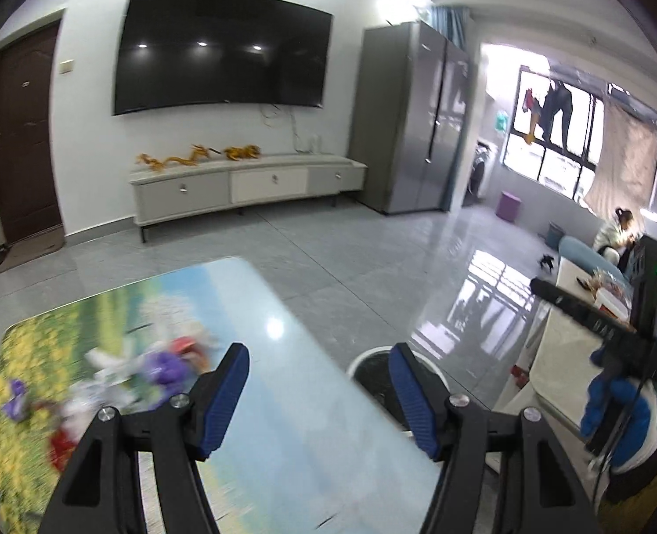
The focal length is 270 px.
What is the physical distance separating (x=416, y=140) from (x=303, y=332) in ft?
6.86

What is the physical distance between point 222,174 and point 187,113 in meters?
0.53

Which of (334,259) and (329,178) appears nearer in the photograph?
(334,259)

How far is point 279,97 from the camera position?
1682 mm

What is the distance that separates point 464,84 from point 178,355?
2.94 meters

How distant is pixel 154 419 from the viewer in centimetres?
5.9

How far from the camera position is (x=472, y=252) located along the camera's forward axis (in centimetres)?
190.6

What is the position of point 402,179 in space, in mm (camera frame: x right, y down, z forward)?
(611, -723, 2102)

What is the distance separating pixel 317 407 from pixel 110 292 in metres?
0.42

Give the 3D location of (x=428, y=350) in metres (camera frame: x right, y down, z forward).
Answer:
(0.404, 0.333, 0.998)

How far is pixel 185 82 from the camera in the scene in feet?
4.02

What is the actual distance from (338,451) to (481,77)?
3188mm

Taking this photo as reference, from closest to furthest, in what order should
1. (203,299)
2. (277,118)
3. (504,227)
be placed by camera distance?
(203,299)
(277,118)
(504,227)

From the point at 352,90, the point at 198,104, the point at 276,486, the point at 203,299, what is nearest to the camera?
the point at 276,486

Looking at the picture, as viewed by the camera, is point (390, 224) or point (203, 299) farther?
point (390, 224)

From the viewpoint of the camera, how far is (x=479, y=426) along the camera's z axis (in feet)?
0.20

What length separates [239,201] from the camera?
171.1 centimetres

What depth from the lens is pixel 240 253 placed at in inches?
56.50

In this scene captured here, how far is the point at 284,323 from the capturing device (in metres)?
0.40

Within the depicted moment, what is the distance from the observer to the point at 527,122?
103.30 inches

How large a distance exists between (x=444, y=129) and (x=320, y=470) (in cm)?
262.0

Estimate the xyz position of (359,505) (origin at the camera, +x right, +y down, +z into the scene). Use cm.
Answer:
(3.4, 23.4, 18.7)

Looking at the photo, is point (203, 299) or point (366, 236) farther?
point (366, 236)
